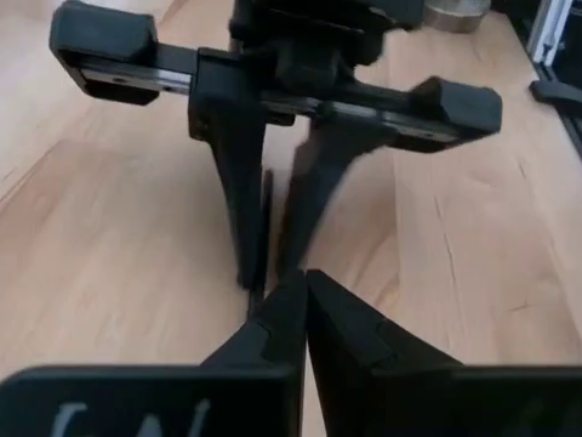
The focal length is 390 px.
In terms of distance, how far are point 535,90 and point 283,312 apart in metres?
0.367

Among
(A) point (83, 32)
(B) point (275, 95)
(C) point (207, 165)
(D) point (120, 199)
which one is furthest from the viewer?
(C) point (207, 165)

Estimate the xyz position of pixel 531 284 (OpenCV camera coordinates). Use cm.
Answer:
(12.6, 3.5, 21.0)

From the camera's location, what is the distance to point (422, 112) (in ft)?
0.566

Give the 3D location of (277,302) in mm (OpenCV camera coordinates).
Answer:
(-3, 18, 83)

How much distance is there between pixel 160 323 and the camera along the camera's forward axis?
15.2 cm

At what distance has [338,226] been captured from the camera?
0.674ft

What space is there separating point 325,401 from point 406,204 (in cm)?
16.1

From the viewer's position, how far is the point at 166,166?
20.4 cm

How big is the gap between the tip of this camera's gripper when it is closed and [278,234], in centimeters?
8.4

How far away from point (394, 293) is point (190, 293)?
9.4 cm

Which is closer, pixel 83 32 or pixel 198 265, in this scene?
pixel 83 32

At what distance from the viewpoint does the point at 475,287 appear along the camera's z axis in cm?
20.0

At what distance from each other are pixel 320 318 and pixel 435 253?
14.5 centimetres

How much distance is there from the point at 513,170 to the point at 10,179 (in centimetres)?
29.8

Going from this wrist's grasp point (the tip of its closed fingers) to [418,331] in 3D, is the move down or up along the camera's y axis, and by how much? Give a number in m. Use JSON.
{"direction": "down", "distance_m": 0.030}

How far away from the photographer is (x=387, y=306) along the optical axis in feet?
0.596

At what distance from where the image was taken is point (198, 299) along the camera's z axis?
16.2 cm

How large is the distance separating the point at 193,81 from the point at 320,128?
5.6 cm

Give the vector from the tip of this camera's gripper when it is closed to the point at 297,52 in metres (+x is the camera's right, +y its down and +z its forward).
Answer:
(-0.003, -0.078, 0.029)

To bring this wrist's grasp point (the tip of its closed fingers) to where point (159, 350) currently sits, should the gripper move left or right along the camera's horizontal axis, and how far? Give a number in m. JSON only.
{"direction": "left", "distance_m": 0.055}

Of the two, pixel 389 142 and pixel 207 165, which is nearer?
pixel 389 142

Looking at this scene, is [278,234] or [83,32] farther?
[278,234]

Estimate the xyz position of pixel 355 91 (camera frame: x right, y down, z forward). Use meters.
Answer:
(0.027, -0.052, 0.165)

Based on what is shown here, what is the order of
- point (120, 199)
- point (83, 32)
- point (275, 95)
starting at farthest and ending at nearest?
point (120, 199)
point (275, 95)
point (83, 32)

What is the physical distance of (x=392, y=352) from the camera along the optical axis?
6.3 cm

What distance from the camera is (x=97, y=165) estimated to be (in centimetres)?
19.4
